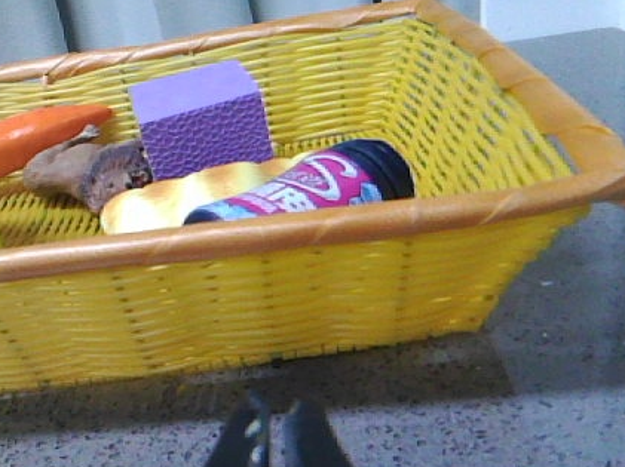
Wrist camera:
The spot at pixel (x=377, y=387) has a depth from the camera of 242 mm.
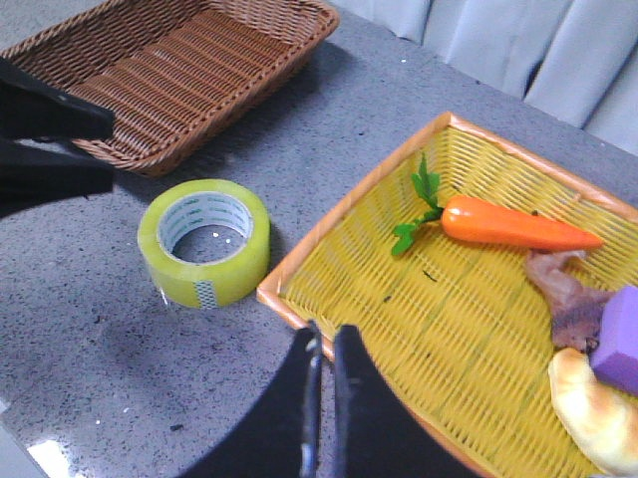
The spot at pixel (x=435, y=319) has a depth from the camera of 425 mm.
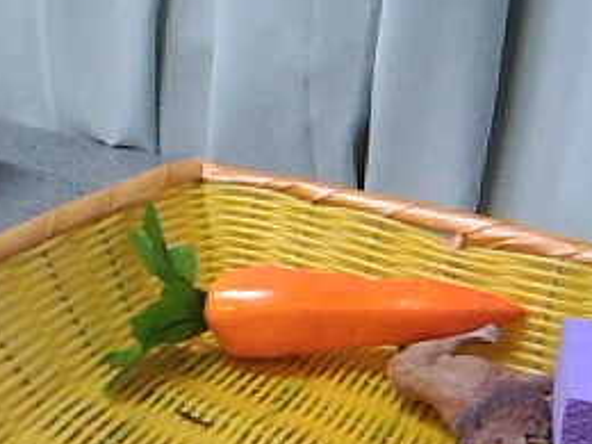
The spot at pixel (x=329, y=10) has a depth from the camera of 692 mm.
